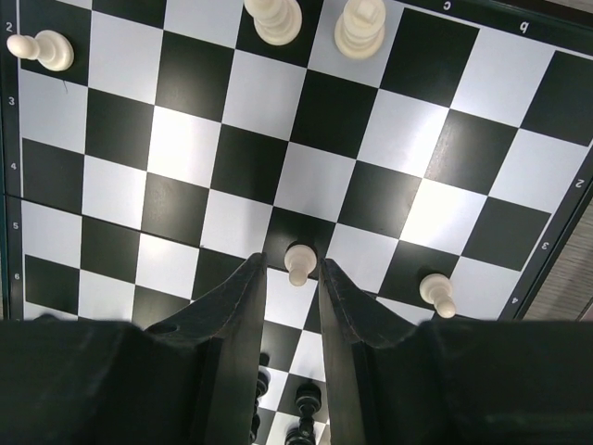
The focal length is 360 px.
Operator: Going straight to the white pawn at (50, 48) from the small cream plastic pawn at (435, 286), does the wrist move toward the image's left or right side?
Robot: left
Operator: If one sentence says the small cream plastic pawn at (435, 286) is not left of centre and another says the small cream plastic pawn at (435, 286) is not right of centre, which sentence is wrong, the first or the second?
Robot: the second
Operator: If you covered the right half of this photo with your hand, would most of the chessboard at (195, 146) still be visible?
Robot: yes
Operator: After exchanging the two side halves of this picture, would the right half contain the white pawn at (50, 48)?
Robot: yes
